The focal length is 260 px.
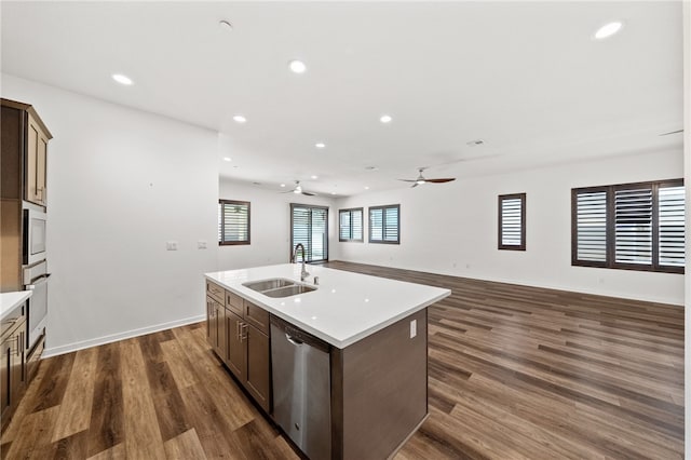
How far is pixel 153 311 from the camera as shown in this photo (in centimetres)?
329

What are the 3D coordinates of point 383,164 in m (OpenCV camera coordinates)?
(0.83, -1.42, 5.60)

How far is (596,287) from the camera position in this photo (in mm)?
5234

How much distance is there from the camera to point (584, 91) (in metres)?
2.61

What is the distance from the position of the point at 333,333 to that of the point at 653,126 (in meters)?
5.11

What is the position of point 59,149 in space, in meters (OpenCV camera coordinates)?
(-2.99, -0.84, 2.71)

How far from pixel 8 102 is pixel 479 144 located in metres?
5.25

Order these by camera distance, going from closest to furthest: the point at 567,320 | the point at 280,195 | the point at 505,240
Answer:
the point at 567,320 < the point at 505,240 < the point at 280,195

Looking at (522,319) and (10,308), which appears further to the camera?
(522,319)

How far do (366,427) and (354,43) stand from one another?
2.57m

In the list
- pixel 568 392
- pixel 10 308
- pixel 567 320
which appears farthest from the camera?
pixel 567 320

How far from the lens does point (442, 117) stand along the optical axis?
3.26 meters

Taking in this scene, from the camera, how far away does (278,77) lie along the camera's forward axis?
8.00ft

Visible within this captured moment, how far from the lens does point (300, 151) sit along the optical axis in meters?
4.73

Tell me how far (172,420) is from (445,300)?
14.0 feet

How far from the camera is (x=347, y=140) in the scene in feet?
13.6

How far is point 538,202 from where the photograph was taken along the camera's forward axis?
5910mm

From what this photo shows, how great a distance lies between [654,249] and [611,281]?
0.84 meters

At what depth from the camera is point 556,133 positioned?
3.73m

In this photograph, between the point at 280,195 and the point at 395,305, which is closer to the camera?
the point at 395,305

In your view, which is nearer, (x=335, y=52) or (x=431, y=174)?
(x=335, y=52)

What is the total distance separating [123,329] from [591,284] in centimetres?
800

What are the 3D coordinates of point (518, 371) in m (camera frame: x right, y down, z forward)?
(1.64, 1.34, 2.44)
